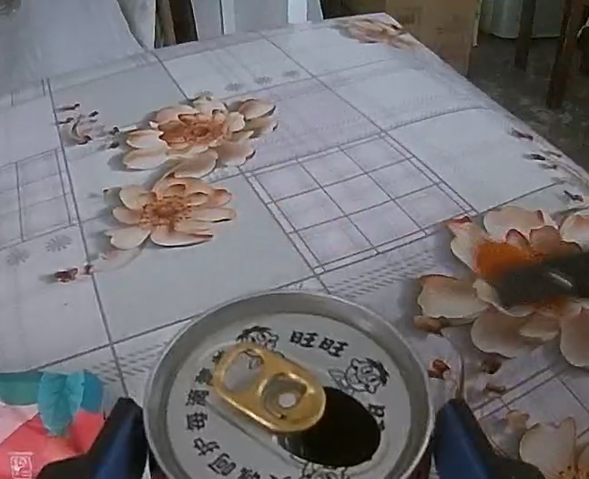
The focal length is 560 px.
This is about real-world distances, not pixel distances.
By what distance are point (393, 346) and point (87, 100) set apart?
0.379 meters

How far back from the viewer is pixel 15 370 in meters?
0.220

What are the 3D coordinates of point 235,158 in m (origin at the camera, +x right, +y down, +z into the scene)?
(-0.036, -0.050, 0.341)

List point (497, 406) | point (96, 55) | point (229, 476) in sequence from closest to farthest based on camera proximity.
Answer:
1. point (229, 476)
2. point (497, 406)
3. point (96, 55)

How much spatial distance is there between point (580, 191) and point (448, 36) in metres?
1.275

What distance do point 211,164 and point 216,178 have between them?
0.051 ft

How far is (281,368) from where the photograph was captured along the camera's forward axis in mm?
105

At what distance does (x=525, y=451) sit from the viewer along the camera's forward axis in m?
0.188

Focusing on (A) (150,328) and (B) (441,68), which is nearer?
(A) (150,328)

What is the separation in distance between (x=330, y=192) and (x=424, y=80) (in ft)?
0.548

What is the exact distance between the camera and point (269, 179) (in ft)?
1.059

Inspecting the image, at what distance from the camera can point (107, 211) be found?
11.97 inches

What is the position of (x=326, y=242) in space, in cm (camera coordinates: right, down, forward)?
(1.6, 0.2, 28.0)

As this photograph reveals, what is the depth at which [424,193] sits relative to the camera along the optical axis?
0.309m

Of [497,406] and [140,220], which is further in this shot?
[140,220]

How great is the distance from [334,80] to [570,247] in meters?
0.226

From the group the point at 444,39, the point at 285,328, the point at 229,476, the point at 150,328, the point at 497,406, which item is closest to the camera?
the point at 229,476

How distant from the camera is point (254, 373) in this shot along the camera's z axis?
0.106 meters

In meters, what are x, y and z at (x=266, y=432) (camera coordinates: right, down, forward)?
(-0.005, 0.035, 0.098)

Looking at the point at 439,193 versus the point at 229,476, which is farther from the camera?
the point at 439,193

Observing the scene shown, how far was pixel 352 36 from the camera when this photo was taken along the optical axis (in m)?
0.494

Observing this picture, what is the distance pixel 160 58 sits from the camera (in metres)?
0.467

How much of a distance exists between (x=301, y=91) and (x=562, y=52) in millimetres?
1209
